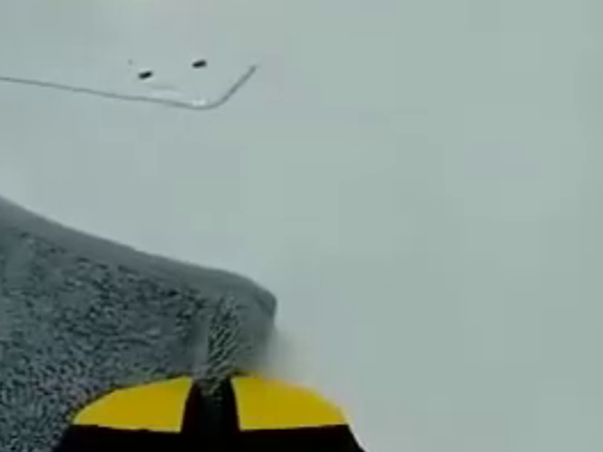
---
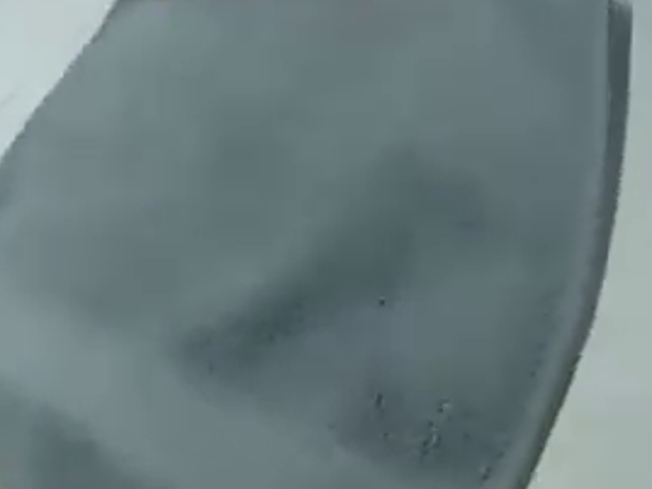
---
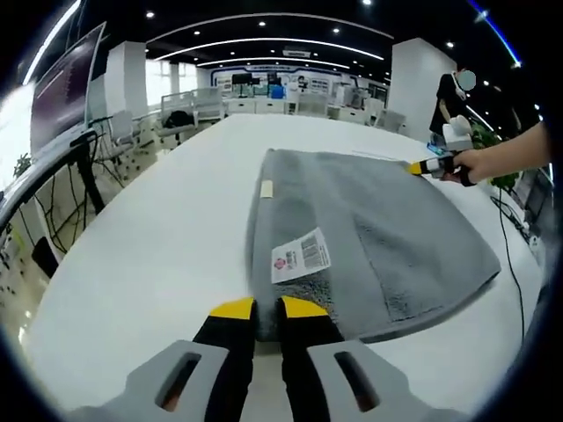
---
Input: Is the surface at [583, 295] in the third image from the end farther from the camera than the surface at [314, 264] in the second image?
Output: nope
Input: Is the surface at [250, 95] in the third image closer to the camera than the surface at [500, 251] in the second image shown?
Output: nope
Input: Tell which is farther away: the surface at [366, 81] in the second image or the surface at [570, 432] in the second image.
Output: surface at [366, 81] in the second image
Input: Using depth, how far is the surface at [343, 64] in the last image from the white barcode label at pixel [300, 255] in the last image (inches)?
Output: 273.9
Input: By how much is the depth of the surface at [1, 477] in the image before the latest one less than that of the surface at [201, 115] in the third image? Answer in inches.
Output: 82.0
